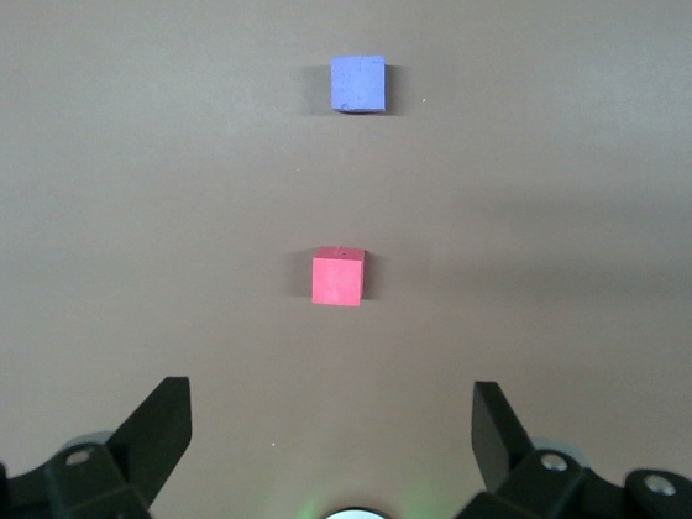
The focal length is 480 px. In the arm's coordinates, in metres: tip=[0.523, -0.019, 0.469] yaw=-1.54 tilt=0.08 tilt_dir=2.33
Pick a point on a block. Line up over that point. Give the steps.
Block: at (356, 74)
Spot straight below the gripper: (376, 224)
Offset right in the image ~ -0.016 m
Offset up in the image ~ 0.180 m
Image right, in the arm's axes = (cos(yaw), sin(yaw)) = (cos(-1.54), sin(-1.54)) = (0.031, -1.000)
Image up, in the arm's axes = (-sin(yaw), cos(yaw)) = (1.000, 0.031)
Move = offset right * image right + offset up * image up = -0.016 * (0.031, -1.000) + 0.180 * (1.000, 0.031) = (0.180, 0.022) m
New position = tip + move = (0.523, -0.019) + (0.180, 0.022) = (0.703, 0.003) m
Length of the move = sqrt(0.180**2 + 0.022**2) = 0.181 m
Lined up to begin with (within 0.02 m)? 0.181 >= 0.02, so no
